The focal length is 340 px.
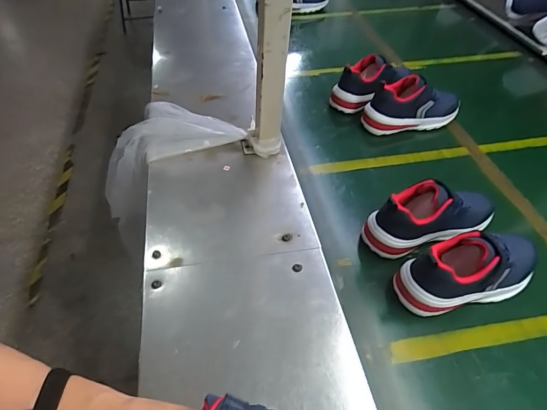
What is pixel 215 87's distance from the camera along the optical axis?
859mm

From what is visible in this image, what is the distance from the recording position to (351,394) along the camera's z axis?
406mm

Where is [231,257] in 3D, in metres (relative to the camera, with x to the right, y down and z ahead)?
(-0.065, 0.079, 0.515)

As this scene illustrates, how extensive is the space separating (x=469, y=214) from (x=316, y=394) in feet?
1.18

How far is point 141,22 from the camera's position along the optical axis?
2.21 m

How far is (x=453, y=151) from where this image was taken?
751 millimetres

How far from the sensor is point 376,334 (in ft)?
1.57

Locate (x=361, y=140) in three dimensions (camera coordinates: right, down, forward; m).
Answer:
(0.191, -0.143, 0.791)

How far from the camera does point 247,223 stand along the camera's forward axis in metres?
0.56

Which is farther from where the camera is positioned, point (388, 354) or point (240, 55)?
point (240, 55)

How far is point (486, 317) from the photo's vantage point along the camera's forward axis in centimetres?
51.0

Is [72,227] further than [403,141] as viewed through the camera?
Yes

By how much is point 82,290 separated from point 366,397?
3.703 ft

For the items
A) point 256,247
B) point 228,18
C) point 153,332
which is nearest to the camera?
point 153,332

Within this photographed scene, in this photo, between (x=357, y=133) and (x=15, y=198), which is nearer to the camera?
(x=357, y=133)

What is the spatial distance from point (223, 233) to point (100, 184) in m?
1.19

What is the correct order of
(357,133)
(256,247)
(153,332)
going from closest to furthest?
(153,332) → (256,247) → (357,133)

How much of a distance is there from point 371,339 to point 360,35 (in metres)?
1.13

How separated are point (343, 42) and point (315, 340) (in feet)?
3.78

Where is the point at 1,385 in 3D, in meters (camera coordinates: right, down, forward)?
(-0.255, 0.169, 0.296)

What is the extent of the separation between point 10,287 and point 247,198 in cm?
114.9

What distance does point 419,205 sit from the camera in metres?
0.55

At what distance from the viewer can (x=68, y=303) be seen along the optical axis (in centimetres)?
115.5
